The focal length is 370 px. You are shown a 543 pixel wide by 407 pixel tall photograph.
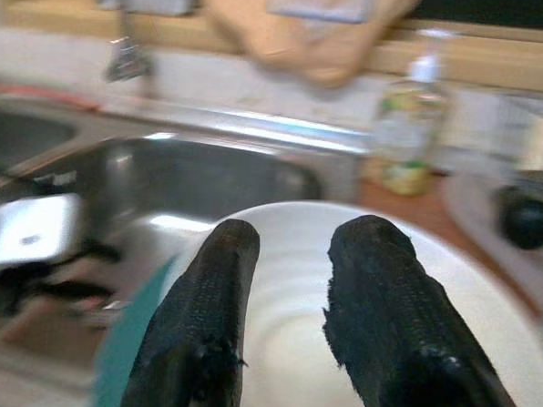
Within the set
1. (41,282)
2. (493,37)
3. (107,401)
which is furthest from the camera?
(493,37)

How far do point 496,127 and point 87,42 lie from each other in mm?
671

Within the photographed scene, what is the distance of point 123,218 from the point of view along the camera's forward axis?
0.565 m

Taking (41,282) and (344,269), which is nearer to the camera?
(344,269)

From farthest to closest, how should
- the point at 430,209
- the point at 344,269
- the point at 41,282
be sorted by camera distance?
1. the point at 430,209
2. the point at 41,282
3. the point at 344,269

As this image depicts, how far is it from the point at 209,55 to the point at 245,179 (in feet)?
0.709

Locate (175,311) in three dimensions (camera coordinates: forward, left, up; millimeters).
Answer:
(63, 17, -19)

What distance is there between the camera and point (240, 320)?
0.216 feet

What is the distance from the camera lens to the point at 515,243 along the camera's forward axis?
1.050ft

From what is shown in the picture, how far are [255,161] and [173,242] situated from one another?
17.9 cm

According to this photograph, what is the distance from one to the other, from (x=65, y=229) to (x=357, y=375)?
213 mm

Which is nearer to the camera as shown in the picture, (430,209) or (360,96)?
(430,209)

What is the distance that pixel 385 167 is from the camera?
44.6 cm

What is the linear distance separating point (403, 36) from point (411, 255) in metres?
0.528

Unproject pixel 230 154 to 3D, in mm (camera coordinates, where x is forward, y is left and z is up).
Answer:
(536, 61, 73)

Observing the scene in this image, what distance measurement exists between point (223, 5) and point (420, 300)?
1.857ft

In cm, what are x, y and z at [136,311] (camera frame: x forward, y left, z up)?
(19.5, 7.3, -5.8)

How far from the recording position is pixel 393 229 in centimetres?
8.9

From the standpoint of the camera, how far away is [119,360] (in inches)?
6.79

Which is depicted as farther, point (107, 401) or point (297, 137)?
point (297, 137)

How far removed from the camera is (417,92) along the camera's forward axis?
1.326 ft

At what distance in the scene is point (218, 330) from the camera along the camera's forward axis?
0.060 m

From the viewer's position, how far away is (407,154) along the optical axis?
0.424 m
